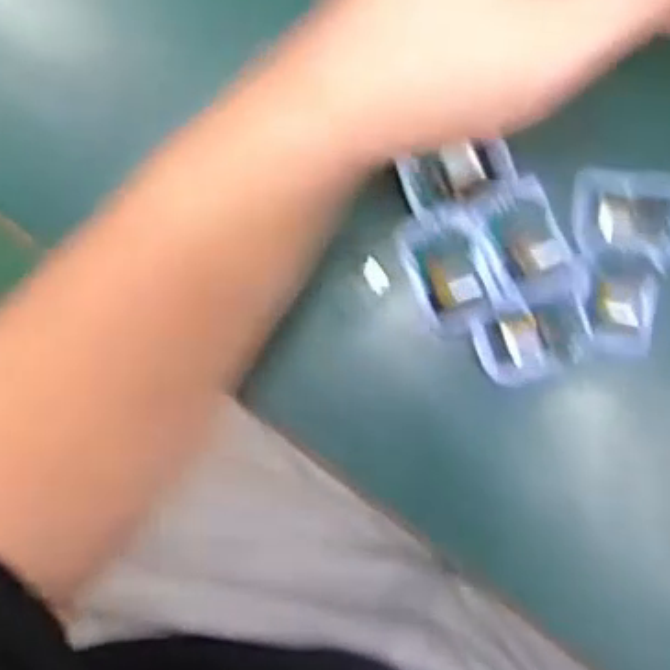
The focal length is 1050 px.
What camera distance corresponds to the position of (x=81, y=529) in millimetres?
381

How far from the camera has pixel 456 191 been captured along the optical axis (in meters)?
0.402

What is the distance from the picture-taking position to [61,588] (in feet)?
1.281

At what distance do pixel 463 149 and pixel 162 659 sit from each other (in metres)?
0.241

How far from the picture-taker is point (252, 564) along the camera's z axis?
583 millimetres

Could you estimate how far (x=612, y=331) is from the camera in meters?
0.392

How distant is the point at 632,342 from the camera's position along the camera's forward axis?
1.286 ft

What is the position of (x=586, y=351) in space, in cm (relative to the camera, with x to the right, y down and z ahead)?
(9.4, 0.6, 38.6)

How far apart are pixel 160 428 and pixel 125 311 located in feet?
0.187

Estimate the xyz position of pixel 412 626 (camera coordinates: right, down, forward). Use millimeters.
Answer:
(39, 144, 527)

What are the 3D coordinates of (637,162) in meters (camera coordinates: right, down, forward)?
(0.150, -0.085, 0.503)

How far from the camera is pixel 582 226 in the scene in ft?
1.290

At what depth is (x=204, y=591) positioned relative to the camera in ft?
1.649

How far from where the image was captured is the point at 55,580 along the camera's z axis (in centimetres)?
38.5
